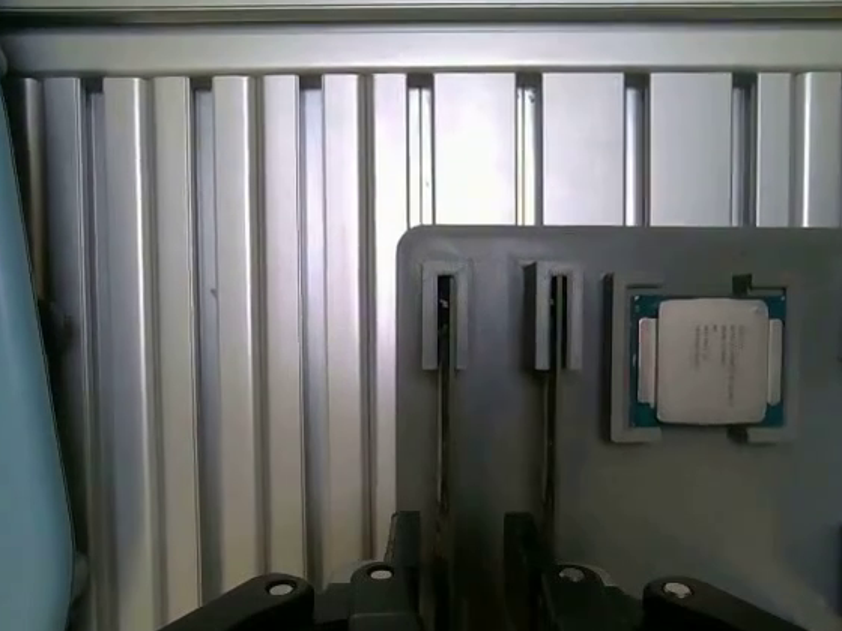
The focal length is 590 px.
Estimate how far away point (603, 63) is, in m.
0.215
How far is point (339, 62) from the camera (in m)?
0.215
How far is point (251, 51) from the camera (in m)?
0.215
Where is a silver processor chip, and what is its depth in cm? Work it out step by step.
Position in the image: (711, 338)
Edges: (710, 424), (713, 298)
Size in the image = sqrt((713 - 710)^2 + (424 - 298)^2) = 126 px
Real size ≈ 4.3 cm
Distance = focal length * real size / size in the image = 590 * 4.3 / 126 = 20.1 cm
